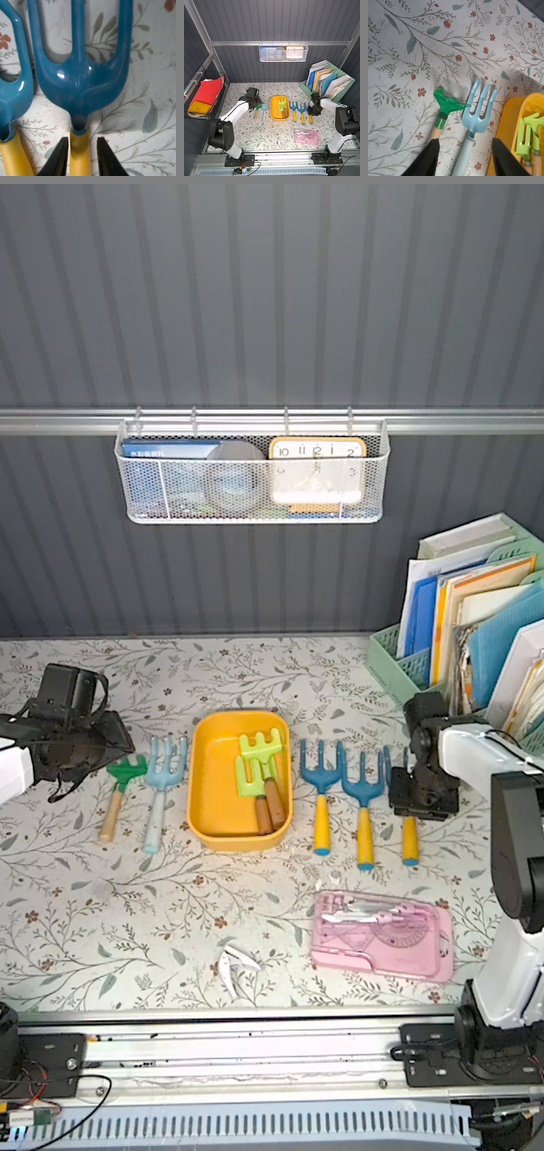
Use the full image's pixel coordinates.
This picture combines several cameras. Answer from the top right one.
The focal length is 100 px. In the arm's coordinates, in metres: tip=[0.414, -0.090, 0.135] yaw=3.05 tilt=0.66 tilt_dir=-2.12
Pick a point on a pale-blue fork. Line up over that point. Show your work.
Pale-blue fork: at (477, 120)
Spot straight below the gripper: (446, 121)
Gap right in the image ≈ 0.069 m
Gap up in the image ≈ -0.004 m
Image right, in the arm's axes = (cos(yaw), sin(yaw)) = (cos(3.05), sin(3.05)) = (-0.996, 0.091)
Image up, in the arm's axes = (-sin(yaw), cos(yaw)) = (-0.091, -0.996)
Move = gap right * image right + gap up * image up = 0.069 * (-0.996, 0.091) + (-0.004) * (-0.091, -0.996) = (-0.068, 0.010) m
Goal = tip + move = (0.414, -0.090) + (-0.068, 0.010) = (0.346, -0.080) m
Distance to move = sqrt((-0.068)^2 + 0.010^2) = 0.069 m
Lined up before moving (within 0.02 m)? 0.069 >= 0.02, so no
